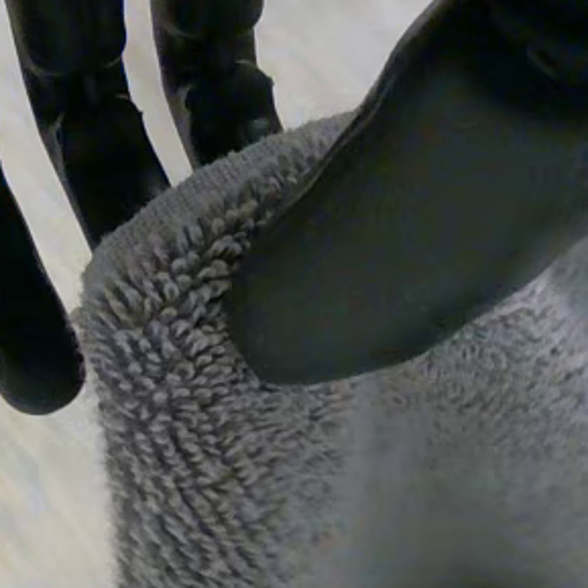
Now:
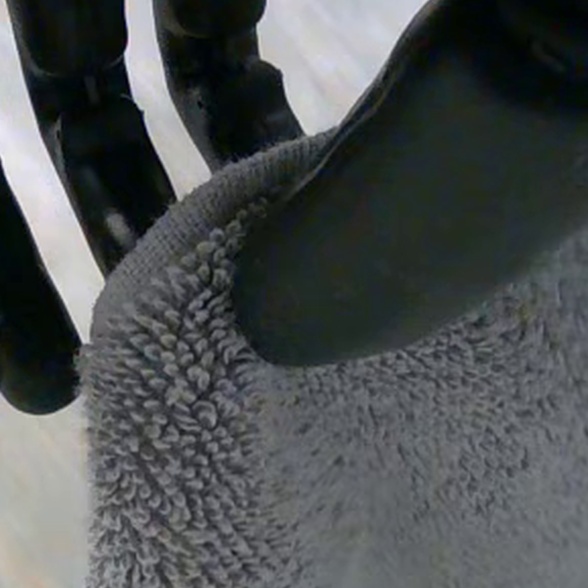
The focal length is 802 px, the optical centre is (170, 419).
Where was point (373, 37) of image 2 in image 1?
out of view
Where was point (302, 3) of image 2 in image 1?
out of view
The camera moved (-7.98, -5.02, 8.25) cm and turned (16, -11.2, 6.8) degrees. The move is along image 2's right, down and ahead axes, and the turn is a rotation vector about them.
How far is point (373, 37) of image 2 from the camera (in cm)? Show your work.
Same point in image 1: out of view, so can't triangulate
Depth ≈ 68.4 cm
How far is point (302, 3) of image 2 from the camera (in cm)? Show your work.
Same point in image 1: out of view, so can't triangulate
Depth ≈ 69.8 cm
